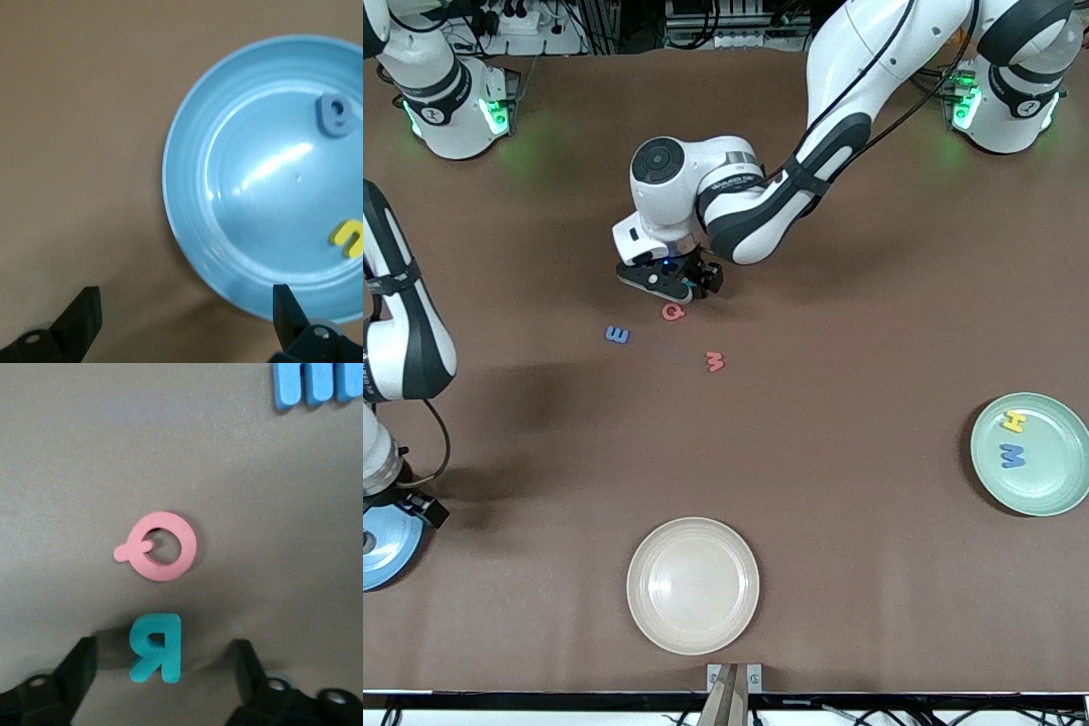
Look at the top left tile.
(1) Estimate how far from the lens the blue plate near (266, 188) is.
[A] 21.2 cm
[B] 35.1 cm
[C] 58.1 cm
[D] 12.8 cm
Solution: A
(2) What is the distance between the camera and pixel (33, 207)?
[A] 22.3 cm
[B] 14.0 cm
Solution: A
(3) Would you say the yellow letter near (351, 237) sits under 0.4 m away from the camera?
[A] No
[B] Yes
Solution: B
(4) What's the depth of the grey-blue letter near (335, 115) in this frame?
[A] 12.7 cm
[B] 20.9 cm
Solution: B
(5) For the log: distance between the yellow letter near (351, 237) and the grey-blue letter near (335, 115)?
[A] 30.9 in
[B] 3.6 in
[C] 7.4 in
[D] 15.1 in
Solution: B
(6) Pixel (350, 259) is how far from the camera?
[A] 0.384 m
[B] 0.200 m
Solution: B
